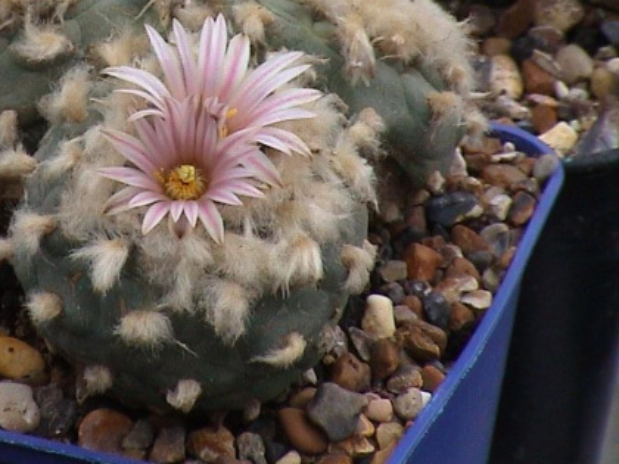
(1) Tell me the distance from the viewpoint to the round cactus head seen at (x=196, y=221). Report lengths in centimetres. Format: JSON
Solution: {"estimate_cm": 35.4}
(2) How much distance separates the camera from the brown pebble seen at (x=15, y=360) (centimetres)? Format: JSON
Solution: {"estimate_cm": 39.5}
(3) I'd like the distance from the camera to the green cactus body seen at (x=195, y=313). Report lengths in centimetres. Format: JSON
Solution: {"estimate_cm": 35.4}
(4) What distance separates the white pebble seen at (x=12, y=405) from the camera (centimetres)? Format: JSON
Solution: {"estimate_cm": 38.3}
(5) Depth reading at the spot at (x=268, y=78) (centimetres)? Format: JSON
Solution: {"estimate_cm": 36.7}
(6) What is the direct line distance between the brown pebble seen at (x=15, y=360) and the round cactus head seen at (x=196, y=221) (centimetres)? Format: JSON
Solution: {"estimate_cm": 6.0}
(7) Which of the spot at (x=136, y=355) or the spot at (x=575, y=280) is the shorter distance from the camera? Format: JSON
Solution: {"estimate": "spot at (x=136, y=355)"}
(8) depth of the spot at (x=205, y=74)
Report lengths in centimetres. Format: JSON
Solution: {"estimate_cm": 36.8}
